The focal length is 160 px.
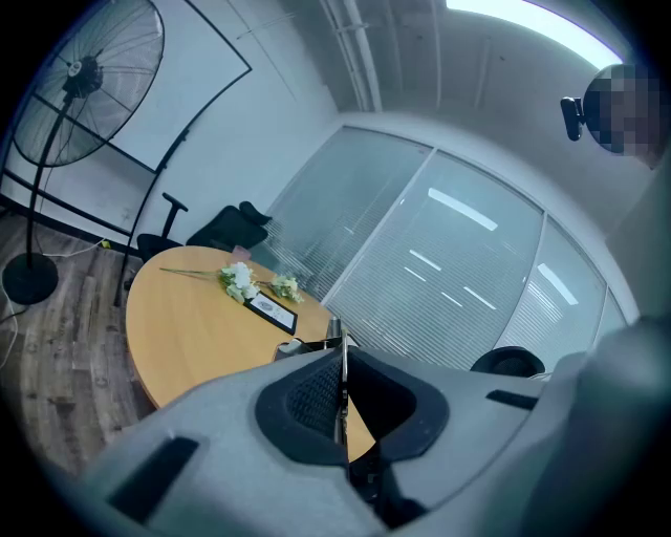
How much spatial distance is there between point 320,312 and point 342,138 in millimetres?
1735

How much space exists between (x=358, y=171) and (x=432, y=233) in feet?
2.720

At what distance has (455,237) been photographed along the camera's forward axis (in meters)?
0.911

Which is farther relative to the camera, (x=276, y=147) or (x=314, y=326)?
(x=276, y=147)

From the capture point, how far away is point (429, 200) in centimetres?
101.5

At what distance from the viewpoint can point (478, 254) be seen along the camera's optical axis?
84.0 cm

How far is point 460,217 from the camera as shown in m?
0.919

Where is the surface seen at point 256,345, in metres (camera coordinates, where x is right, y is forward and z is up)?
(-0.216, 0.361, -0.199)

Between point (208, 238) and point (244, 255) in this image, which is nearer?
point (244, 255)

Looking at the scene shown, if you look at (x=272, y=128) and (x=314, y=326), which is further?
(x=272, y=128)

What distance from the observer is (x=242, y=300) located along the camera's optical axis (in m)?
0.461

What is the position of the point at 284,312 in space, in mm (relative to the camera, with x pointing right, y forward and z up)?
(-223, 616, -176)

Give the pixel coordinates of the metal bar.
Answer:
[345, 363]

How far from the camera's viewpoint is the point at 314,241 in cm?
124.6

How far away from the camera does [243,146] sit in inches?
41.23

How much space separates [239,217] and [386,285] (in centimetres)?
133.0

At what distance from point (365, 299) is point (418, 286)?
349mm

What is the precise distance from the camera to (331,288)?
42.57 inches
